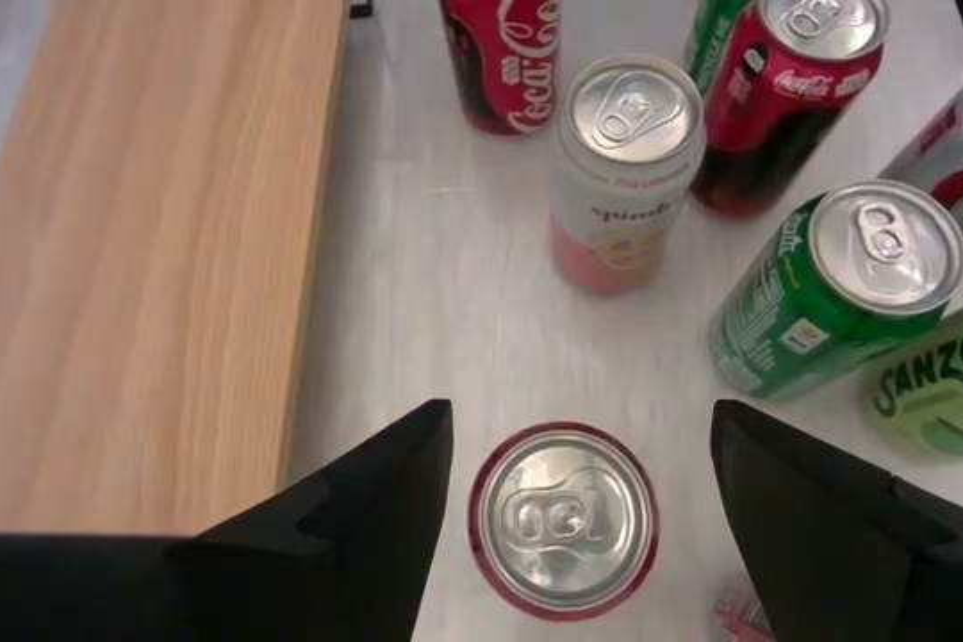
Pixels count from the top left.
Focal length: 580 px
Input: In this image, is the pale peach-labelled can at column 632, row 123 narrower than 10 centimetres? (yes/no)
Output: Yes
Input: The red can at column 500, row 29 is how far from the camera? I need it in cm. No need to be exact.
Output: Roughly 29 centimetres
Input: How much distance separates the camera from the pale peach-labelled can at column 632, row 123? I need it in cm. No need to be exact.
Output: Roughly 23 centimetres
